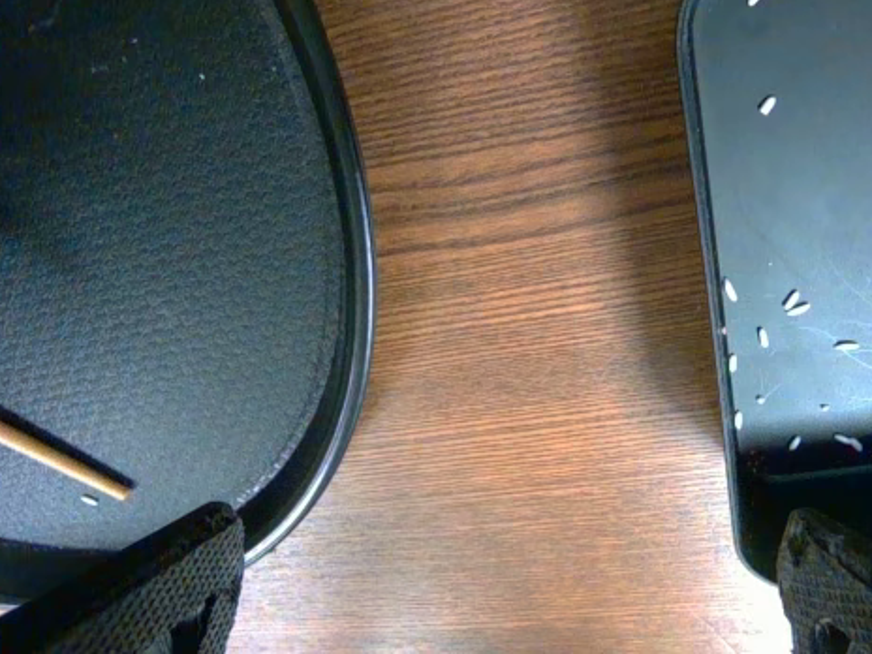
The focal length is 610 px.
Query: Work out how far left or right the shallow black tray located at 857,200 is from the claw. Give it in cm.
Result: Right: 10 cm
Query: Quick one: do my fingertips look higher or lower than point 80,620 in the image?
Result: Higher
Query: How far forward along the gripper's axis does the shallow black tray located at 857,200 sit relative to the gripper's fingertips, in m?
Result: Approx. 0.10 m
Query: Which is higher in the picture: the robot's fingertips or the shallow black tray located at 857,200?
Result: The shallow black tray located at 857,200
